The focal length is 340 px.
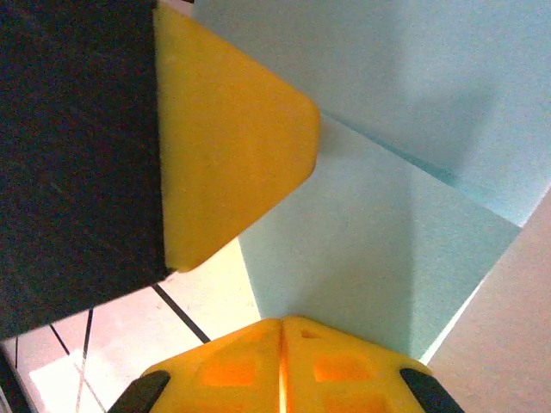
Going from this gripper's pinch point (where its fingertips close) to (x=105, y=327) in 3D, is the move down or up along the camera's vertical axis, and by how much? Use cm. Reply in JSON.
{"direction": "down", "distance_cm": 2.3}

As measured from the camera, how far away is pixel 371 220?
75mm

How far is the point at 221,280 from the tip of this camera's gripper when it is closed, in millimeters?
27

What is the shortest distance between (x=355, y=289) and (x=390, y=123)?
3.8 cm

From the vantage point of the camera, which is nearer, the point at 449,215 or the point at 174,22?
the point at 174,22

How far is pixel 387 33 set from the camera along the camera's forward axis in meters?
0.067

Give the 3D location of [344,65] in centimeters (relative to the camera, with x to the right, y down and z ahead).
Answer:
(1.5, -3.1, 7.4)

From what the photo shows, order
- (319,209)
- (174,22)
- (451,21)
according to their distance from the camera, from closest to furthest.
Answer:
(174,22) → (451,21) → (319,209)

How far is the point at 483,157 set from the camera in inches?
2.38

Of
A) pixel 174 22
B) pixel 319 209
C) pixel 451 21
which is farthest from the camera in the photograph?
pixel 319 209

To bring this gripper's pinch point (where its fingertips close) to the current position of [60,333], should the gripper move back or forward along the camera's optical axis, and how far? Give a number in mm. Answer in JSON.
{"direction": "forward", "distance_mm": 112}

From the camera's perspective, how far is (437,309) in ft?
0.226

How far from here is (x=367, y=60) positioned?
71mm

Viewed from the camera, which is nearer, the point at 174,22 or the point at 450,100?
the point at 174,22

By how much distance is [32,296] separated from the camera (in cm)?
4.2

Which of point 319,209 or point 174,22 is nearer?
point 174,22

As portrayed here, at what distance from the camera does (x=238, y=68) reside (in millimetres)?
47

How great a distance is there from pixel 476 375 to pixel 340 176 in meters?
0.049

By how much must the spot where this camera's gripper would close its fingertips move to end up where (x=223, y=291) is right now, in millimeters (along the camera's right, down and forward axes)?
(-19, -9, 15)

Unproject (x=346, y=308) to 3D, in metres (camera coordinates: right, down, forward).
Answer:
(0.017, 0.024, 0.082)

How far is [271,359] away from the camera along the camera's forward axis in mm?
68

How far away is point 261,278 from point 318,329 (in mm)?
23

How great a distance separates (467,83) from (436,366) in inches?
2.22

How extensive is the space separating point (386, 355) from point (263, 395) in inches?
1.06

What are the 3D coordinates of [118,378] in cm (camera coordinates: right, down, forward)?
(-7.6, 8.2, 16.4)

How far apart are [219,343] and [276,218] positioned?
3.4 cm

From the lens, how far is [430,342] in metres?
0.070
